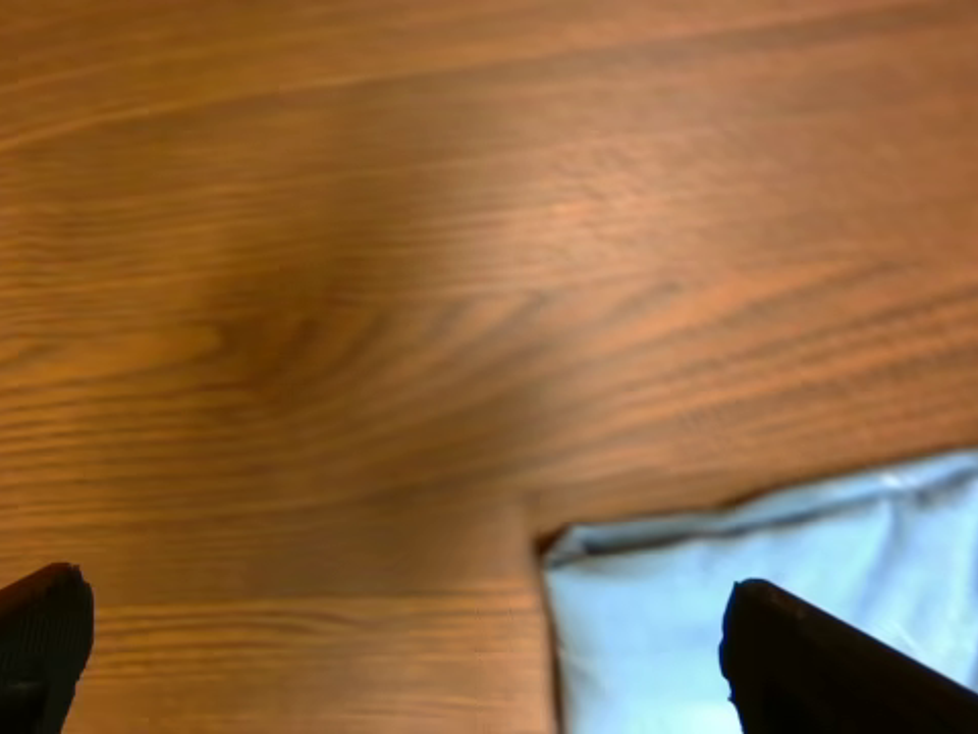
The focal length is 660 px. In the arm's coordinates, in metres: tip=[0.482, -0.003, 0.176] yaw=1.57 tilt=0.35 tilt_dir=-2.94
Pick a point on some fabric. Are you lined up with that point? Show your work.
Fabric: at (913, 547)
Where the gripper would land: (441, 400)
Error right in the picture: about 0.183 m
Error up in the picture: about -0.051 m
Picture right, in the arm's axes = (cos(yaw), sin(yaw)) = (cos(1.57), sin(1.57)) = (0.001, 1.000)
Picture up, in the arm's axes = (-sin(yaw), cos(yaw)) = (-1.000, 0.001)
Move = error right * picture right + error up * picture up = 0.183 * (0.001, 1.000) + (-0.051) * (-1.000, 0.001) = (0.051, 0.183) m
Goal = tip + move = (0.482, -0.003) + (0.051, 0.183) = (0.533, 0.180) m
Distance to move = sqrt(0.051^2 + 0.183^2) = 0.190 m
Lined up (within 0.02 m)? 0.190 >= 0.02, so no
